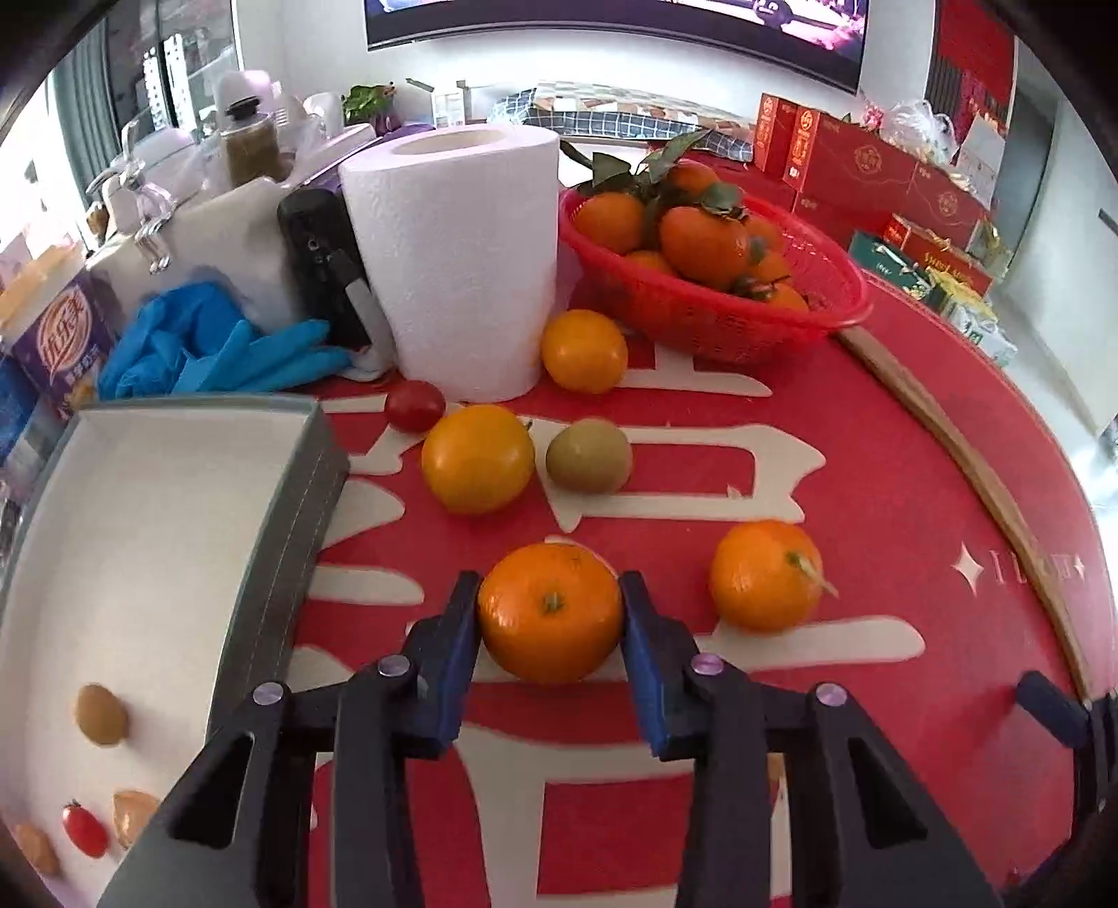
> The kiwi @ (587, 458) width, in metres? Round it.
It measures about 0.03 m.
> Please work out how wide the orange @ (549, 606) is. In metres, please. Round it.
Just about 0.04 m.
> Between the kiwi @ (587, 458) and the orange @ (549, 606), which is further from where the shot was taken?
The kiwi sits farther back.
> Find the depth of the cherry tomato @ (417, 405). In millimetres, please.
Roughly 154 mm from the viewpoint.
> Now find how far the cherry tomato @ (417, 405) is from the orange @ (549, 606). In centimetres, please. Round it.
It's about 10 cm.
